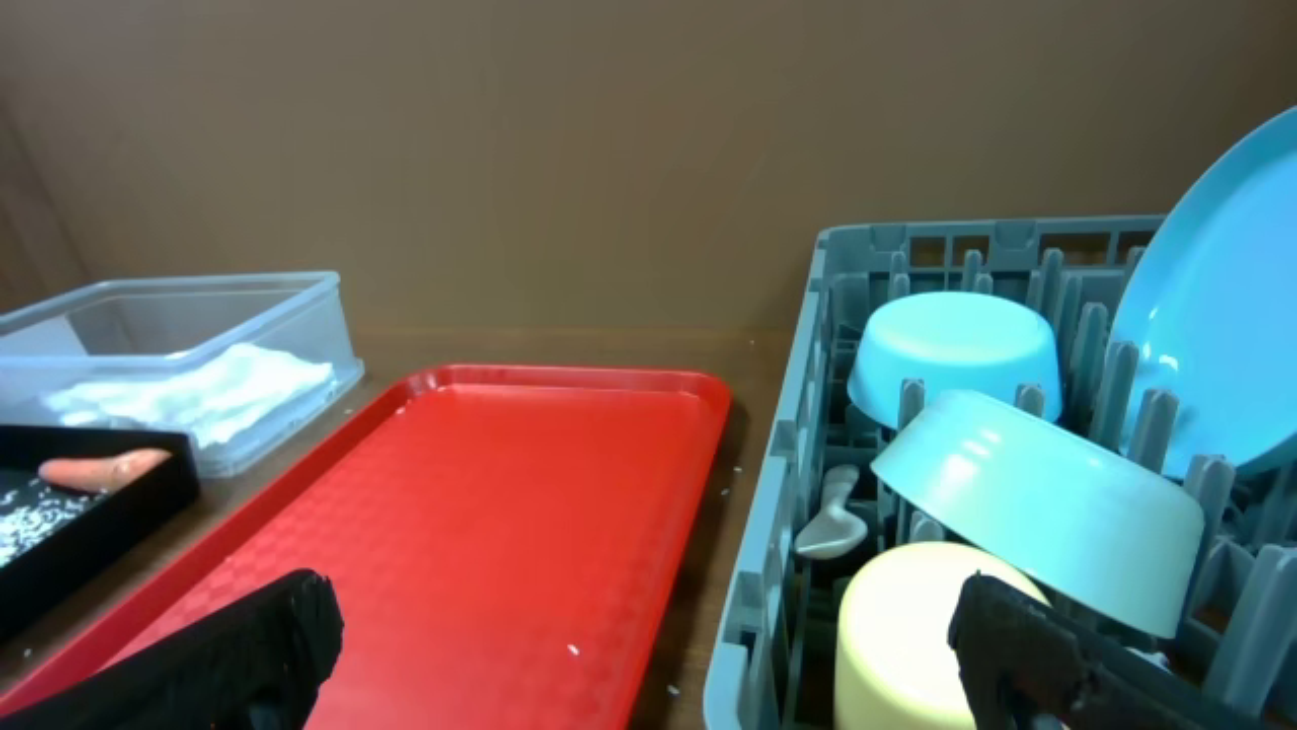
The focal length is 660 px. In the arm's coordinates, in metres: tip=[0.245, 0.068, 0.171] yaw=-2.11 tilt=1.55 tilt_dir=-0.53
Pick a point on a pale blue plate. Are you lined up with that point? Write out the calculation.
Pale blue plate: at (1208, 303)
Spot straight below the gripper: below the image
Error right in the image ~ 0.304 m
Error up in the image ~ 0.274 m
Image right, in the arm's axes = (cos(yaw), sin(yaw)) = (cos(-2.11), sin(-2.11)) = (-0.513, -0.858)
Image up, in the arm's axes = (-sin(yaw), cos(yaw)) = (0.858, -0.513)
Move = error right * image right + error up * image up = 0.304 * (-0.513, -0.858) + 0.274 * (0.858, -0.513) = (0.079, -0.401) m
New position = tip + move = (0.245, 0.068) + (0.079, -0.401) = (0.324, -0.333) m
Length of the move = sqrt(0.079**2 + (-0.401)**2) = 0.409 m
Lined up (within 0.02 m)? 0.409 >= 0.02, so no
